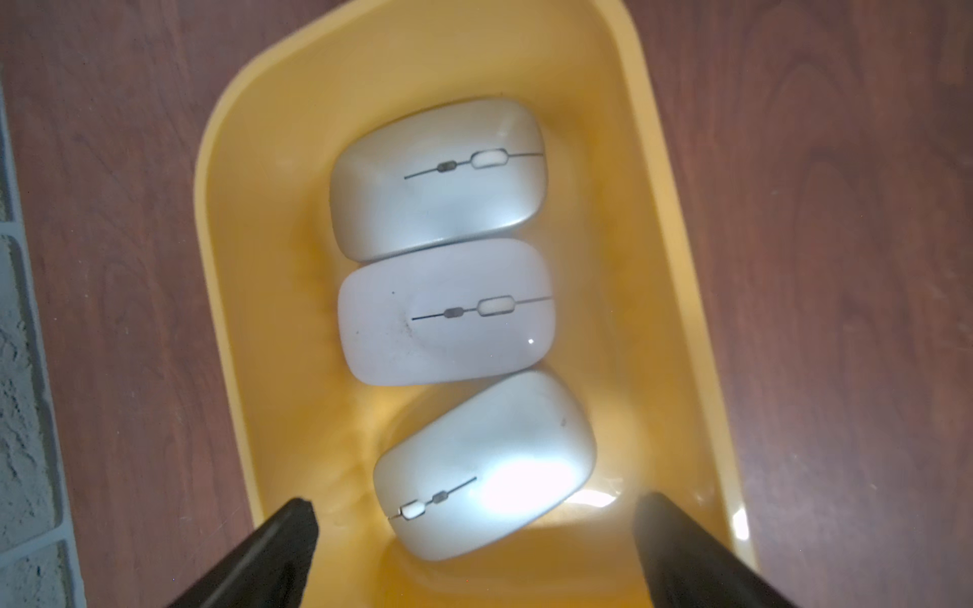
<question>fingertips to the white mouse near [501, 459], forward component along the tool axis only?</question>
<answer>Around 41 mm forward.</answer>
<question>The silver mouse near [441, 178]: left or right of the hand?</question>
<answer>Left, no doubt.</answer>
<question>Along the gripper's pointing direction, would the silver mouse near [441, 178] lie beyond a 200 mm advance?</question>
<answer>no</answer>
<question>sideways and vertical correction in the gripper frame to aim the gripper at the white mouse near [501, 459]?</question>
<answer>Go 10 mm right and 30 mm down.</answer>
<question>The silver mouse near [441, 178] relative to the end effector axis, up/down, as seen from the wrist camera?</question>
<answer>It's 70 mm up.</answer>
